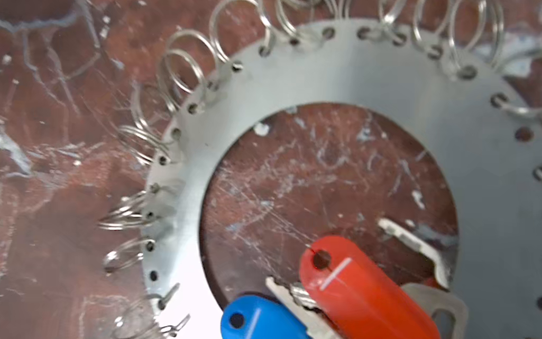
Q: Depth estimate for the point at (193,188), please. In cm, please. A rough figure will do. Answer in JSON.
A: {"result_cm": 14}
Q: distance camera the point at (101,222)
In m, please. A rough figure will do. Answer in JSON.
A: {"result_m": 0.15}
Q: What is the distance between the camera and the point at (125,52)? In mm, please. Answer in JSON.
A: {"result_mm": 157}
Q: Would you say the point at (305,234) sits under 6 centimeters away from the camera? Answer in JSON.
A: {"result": false}
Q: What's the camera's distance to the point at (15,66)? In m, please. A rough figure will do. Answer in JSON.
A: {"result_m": 0.17}
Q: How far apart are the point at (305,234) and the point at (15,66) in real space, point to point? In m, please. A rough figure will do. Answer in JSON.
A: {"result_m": 0.16}
